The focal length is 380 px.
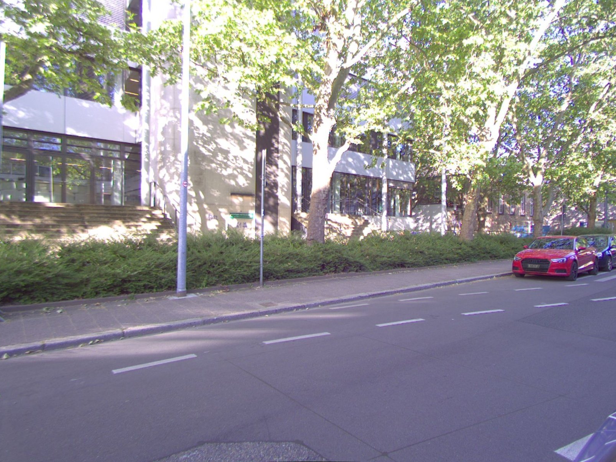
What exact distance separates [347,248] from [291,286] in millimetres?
3208

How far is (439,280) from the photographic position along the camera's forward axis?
36.7ft

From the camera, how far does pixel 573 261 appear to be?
11790 mm

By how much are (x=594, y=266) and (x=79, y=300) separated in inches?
608

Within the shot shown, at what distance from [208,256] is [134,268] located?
5.75 ft

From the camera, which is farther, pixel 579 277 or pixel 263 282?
pixel 579 277

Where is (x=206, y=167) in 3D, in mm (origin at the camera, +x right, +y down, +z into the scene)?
(-4491, -2712, 17012)

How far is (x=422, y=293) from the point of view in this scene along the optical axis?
9390 mm

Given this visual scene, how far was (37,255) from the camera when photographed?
7.13m

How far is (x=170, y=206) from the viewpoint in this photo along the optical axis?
54.6 ft

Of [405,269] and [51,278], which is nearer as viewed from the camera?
[51,278]

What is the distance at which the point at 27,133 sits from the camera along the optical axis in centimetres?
1707

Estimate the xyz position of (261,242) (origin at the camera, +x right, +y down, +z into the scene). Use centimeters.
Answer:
(-138, 33, 1148)

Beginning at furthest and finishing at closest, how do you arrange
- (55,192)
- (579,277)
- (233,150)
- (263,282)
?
1. (55,192)
2. (233,150)
3. (579,277)
4. (263,282)

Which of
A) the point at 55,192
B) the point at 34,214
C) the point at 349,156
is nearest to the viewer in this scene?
the point at 34,214

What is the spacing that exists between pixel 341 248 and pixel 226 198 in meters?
7.92

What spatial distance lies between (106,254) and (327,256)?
5.58m

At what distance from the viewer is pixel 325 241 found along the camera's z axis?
11.8 meters

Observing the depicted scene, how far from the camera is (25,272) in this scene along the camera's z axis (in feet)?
22.1

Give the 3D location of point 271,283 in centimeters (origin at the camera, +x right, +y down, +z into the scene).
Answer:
(-91, 126, 962)

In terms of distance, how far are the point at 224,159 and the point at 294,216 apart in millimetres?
5354

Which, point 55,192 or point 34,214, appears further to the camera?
point 55,192

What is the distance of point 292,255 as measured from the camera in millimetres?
10593
